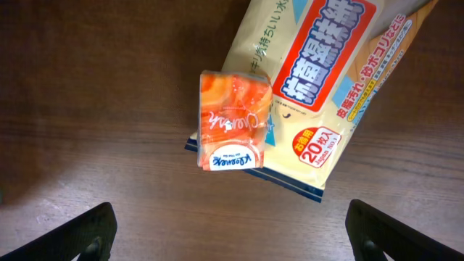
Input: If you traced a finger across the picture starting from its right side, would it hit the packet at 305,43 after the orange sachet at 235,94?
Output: No
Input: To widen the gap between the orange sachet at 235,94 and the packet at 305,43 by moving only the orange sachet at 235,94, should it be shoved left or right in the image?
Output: Left
